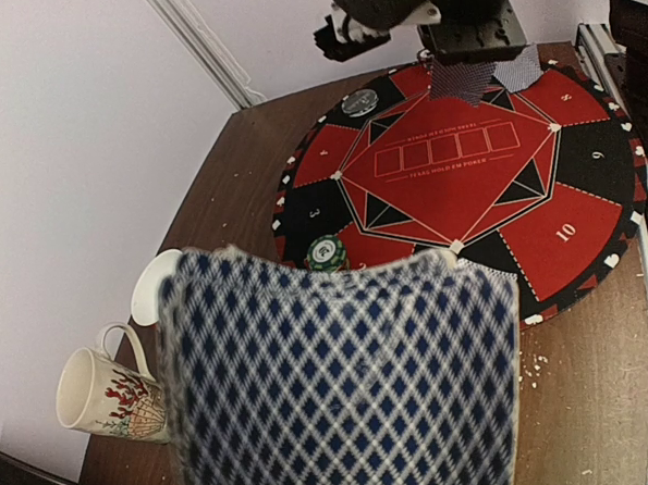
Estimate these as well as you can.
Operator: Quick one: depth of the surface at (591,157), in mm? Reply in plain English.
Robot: It's 320 millimeters away.
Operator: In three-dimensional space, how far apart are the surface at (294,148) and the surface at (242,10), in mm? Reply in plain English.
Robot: I get 337 millimeters.
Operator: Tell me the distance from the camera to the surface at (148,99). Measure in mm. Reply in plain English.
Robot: 620 millimeters.
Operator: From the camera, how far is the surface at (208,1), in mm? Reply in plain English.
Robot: Around 618 millimeters.
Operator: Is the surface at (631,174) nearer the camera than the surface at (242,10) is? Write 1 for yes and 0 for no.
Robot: 1
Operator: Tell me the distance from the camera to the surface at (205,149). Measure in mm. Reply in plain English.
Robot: Somewhere near 742 millimeters.
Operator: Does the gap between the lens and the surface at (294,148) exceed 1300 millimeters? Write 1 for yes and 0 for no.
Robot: 0
